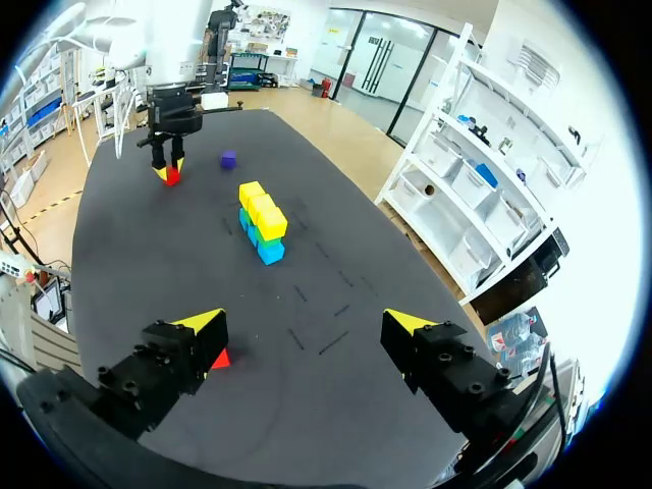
depth at the spot at pixel (385, 197) ... 1.71 metres
the spot at pixel (327, 142) or the spot at pixel (313, 77) nearer camera ... the spot at pixel (327, 142)
the spot at pixel (398, 125) depth estimate ... 3.03 metres
